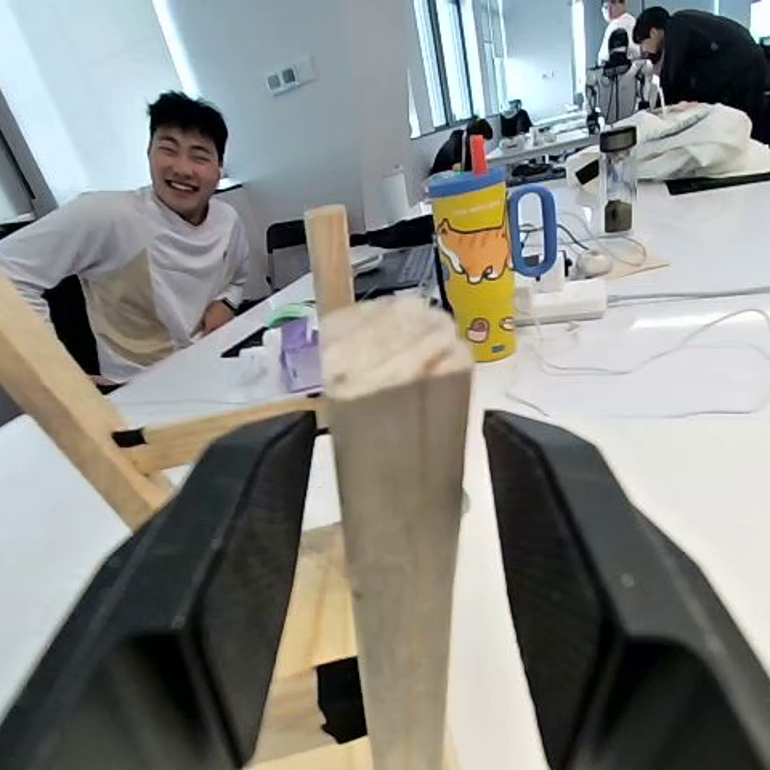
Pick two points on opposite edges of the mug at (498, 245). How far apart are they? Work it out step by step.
Physical size ≈ 20.2 cm
Edges: (489, 174), (513, 352)
Apparent size = sqrt((513 - 489)^2 + (352 - 174)^2) = 180 px
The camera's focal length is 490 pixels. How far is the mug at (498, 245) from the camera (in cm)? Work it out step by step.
Depth = focal length * physical size / apparent size = 490 * 20.2 / 180 = 55.0 cm
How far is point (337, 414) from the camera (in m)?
0.084
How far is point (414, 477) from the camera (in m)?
0.090
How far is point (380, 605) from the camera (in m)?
0.105
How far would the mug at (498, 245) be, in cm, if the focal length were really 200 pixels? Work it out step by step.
Depth = focal length * physical size / apparent size = 200 * 20.2 / 180 = 22.4 cm
